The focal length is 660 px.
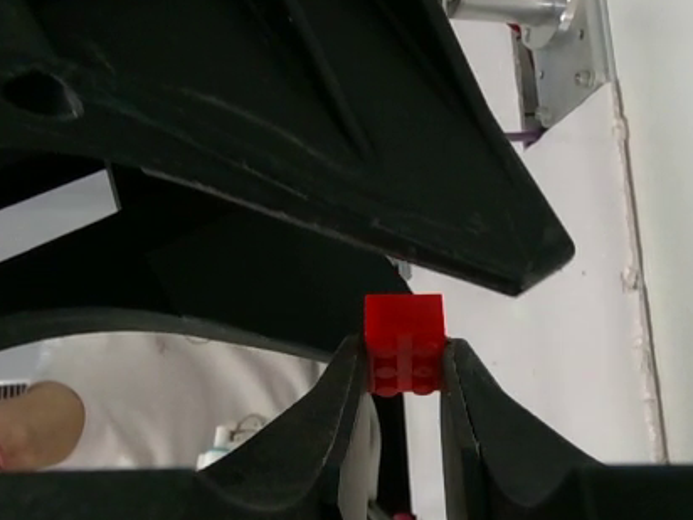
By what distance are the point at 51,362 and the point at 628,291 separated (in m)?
0.899

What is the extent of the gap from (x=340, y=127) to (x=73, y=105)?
0.037 meters

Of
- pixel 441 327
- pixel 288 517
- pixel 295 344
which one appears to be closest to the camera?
pixel 288 517

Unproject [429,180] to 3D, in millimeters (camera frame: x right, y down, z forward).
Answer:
(13, -12, 100)

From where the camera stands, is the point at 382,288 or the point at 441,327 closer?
the point at 441,327

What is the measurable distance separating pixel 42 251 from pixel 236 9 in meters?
0.086

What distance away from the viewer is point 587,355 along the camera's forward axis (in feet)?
1.390

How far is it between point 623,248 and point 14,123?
0.352 metres

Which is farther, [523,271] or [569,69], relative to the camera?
[569,69]

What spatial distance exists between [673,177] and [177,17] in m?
0.305

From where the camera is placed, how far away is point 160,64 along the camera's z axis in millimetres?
101

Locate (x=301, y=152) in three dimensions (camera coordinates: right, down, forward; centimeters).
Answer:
(-0.6, -1.6, 9.8)

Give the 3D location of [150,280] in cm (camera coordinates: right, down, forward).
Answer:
(-4.6, 0.5, 16.1)

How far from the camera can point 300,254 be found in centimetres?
16.8

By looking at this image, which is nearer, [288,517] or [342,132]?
[288,517]

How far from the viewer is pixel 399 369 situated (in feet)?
0.435

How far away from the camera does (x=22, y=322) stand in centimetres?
15.9

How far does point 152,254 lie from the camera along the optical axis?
16.4 centimetres

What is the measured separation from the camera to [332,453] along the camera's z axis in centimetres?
8.4

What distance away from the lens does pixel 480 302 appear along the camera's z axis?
24.50 inches

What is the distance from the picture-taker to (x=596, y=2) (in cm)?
40.0

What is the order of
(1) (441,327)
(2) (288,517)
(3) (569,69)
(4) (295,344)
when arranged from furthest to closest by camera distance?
1. (3) (569,69)
2. (4) (295,344)
3. (1) (441,327)
4. (2) (288,517)

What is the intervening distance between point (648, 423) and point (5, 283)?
1.080ft
